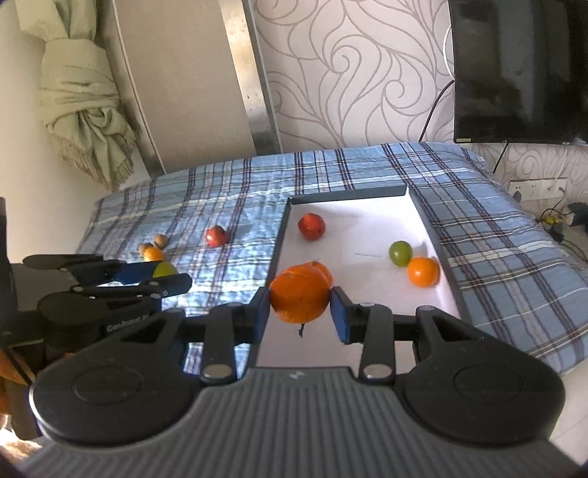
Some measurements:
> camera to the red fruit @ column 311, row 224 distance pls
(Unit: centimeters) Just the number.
34.6
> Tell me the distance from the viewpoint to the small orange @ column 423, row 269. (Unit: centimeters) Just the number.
24.5
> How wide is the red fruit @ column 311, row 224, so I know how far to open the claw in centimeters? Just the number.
3.2
